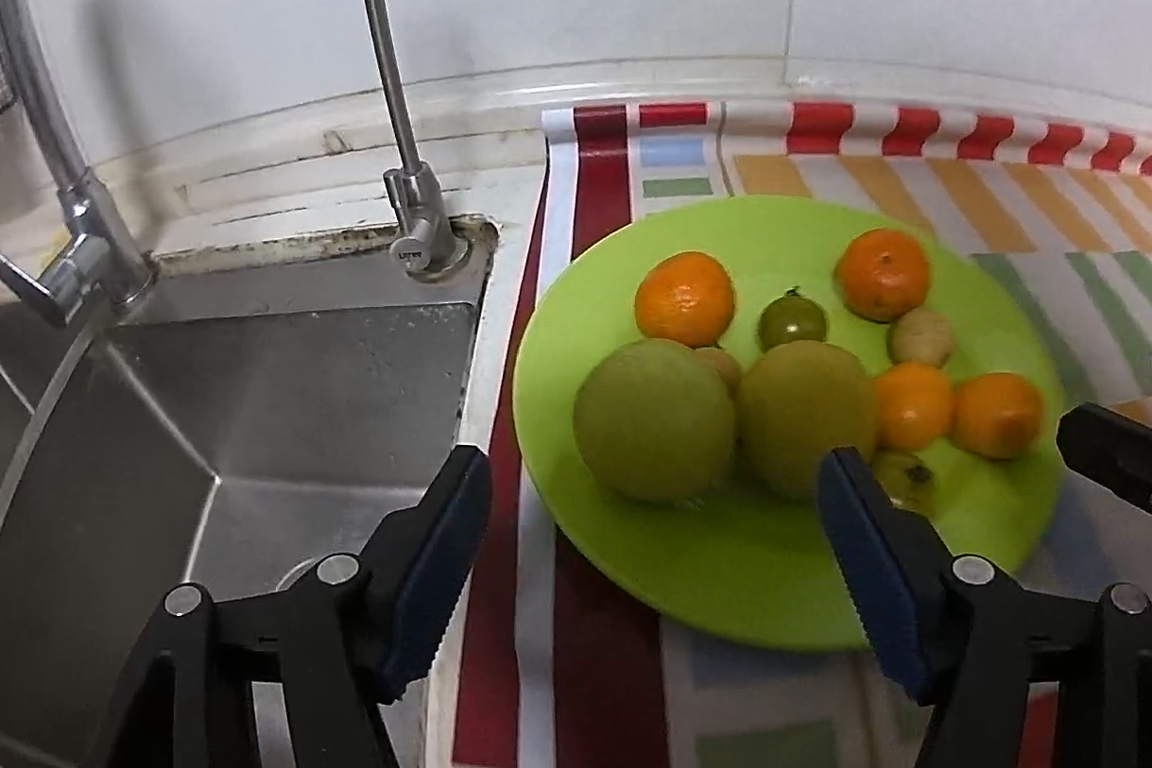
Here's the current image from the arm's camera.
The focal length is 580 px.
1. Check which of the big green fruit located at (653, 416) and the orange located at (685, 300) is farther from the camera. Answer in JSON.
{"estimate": "orange"}
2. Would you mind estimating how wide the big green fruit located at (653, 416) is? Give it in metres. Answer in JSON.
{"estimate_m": 0.047}
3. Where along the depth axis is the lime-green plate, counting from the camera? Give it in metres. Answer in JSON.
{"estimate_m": 0.163}
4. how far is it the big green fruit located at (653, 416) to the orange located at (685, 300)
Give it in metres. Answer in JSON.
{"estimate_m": 0.067}
